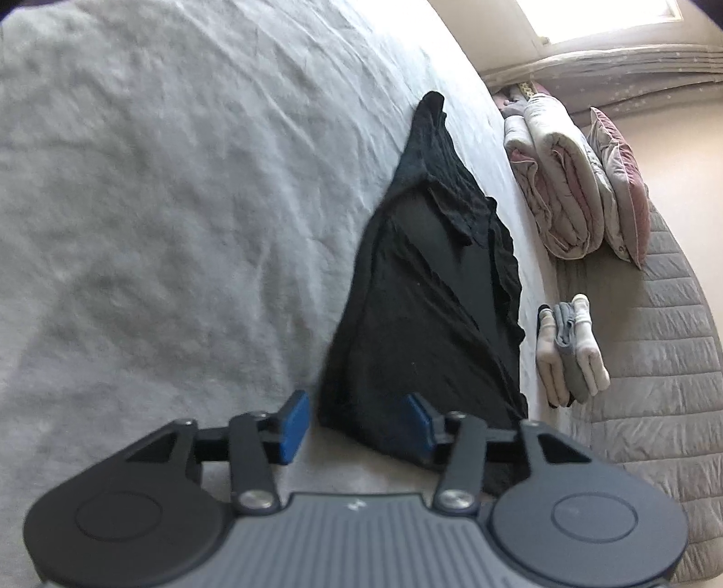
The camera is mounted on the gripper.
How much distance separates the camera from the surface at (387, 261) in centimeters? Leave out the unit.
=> 22.4
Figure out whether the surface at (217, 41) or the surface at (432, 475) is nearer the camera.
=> surface at (217, 41)
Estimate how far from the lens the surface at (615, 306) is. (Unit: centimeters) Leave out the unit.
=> 96.7
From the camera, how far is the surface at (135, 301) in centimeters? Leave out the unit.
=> 9.8
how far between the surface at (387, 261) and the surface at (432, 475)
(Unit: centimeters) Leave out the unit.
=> 15.5
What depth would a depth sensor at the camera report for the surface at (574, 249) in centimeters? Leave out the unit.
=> 105.2
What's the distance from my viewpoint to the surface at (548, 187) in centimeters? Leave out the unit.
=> 97.0
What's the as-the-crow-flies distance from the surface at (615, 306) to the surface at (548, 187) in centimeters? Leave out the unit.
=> 47.8
